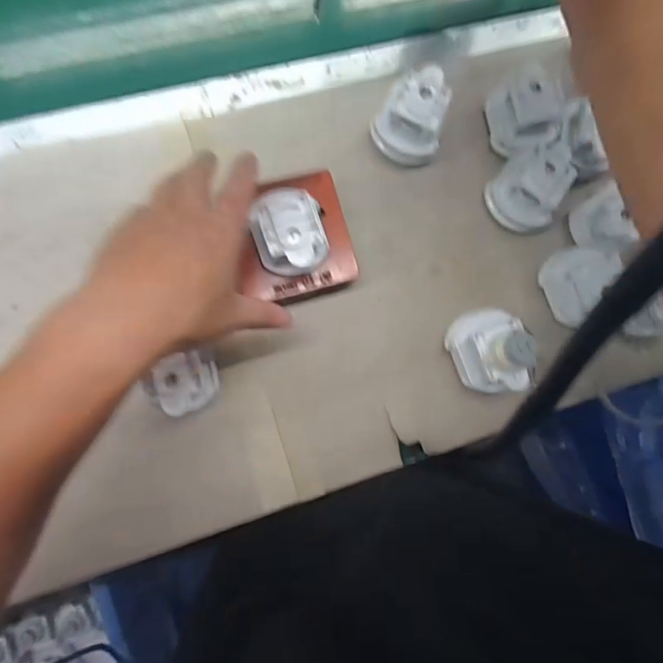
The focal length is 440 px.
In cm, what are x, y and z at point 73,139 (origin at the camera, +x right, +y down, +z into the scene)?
(-22.6, -16.8, 38.2)

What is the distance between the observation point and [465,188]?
1.368 ft

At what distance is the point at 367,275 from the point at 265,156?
148mm

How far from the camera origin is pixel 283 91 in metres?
0.413

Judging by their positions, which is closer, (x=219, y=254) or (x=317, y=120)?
(x=219, y=254)

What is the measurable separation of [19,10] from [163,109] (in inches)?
26.97

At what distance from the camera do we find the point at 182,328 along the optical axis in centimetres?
23.9

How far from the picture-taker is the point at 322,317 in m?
0.396

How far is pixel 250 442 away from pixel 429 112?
320 millimetres

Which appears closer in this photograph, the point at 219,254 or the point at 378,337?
the point at 219,254

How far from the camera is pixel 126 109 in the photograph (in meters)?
0.387

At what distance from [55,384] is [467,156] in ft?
1.276

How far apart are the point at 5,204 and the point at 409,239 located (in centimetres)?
35.4

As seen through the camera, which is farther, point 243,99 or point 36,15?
point 36,15

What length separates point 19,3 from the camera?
77.5 centimetres

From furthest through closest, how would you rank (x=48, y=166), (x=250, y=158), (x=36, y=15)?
(x=36, y=15) → (x=48, y=166) → (x=250, y=158)

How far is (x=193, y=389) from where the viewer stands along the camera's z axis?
1.071 ft

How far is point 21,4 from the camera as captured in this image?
781 millimetres

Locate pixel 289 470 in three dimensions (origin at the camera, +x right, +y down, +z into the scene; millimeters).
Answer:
(-35, 117, 366)

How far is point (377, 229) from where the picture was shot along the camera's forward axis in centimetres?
41.5

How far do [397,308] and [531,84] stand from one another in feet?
0.754

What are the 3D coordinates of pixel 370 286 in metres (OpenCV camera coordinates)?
(0.037, -0.042, 0.408)

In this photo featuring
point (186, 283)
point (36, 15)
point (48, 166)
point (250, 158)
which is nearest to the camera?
point (186, 283)
